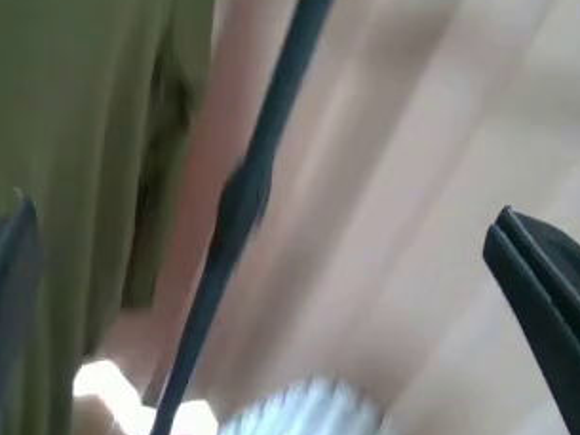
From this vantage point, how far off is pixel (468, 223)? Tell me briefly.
730 millimeters.

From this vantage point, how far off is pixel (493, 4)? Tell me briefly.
545 millimeters.

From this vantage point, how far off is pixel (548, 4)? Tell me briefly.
545 millimeters.

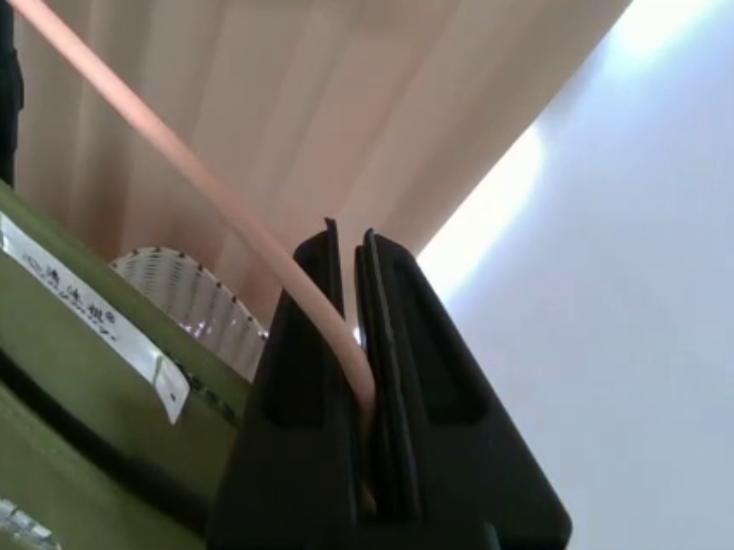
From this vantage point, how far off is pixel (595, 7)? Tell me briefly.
752 millimeters.

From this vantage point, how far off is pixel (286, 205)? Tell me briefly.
972 millimeters.

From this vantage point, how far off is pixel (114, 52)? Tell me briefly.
619 millimeters.

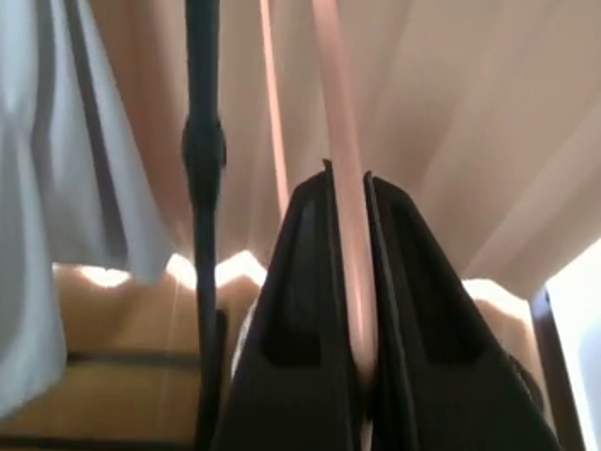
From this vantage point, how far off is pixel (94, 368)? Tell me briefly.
1039 millimeters.

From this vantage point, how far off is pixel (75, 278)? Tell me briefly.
1088 millimeters.

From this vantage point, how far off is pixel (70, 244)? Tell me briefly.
641 millimeters.

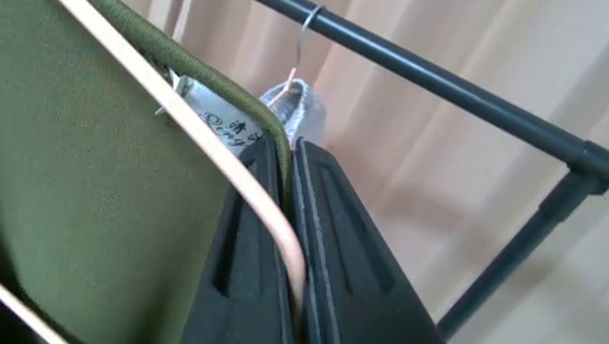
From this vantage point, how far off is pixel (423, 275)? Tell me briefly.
697 millimeters.

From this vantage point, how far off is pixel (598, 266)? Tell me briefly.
598 millimeters.

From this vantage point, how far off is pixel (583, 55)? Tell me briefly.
485 millimeters.

